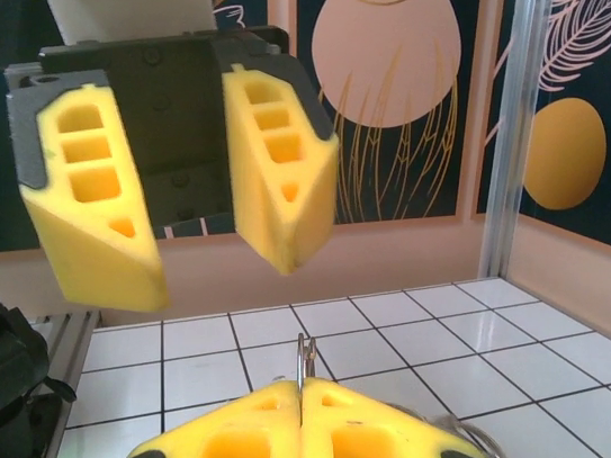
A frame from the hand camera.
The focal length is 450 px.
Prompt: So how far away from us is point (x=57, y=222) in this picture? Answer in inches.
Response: 3.8 in or so.

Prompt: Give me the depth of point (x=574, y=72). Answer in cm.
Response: 69.9 cm.

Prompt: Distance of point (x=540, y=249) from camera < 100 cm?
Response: Yes.

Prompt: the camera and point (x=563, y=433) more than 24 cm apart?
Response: Yes.

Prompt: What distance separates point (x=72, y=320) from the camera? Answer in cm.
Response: 66.0 cm.

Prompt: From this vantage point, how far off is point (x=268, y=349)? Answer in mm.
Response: About 591 mm.

